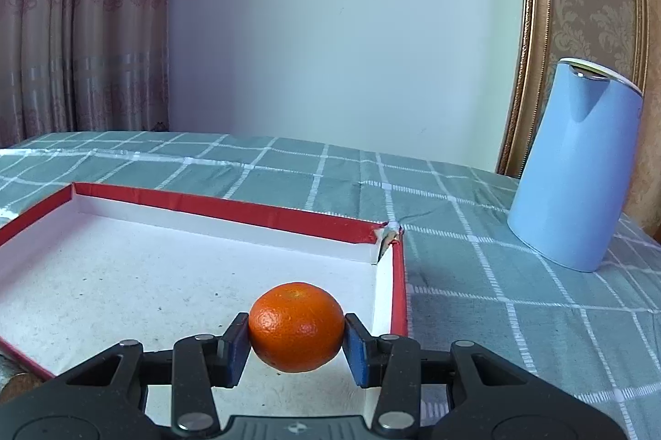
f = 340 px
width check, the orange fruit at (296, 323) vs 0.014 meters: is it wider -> Yes.
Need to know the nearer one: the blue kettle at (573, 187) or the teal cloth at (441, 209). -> The blue kettle.
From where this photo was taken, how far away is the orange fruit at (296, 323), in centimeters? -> 11.8 centimeters.
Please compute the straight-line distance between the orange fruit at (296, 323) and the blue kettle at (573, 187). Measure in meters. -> 0.346 meters.
